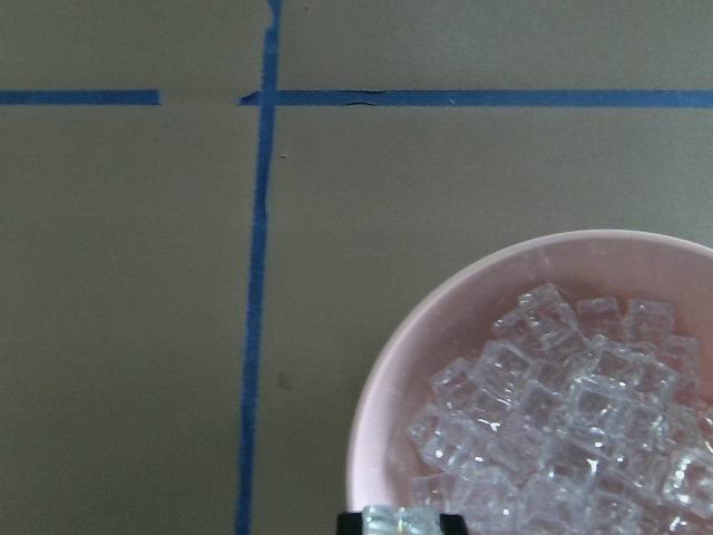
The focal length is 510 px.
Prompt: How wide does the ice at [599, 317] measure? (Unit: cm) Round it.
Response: roughly 2cm

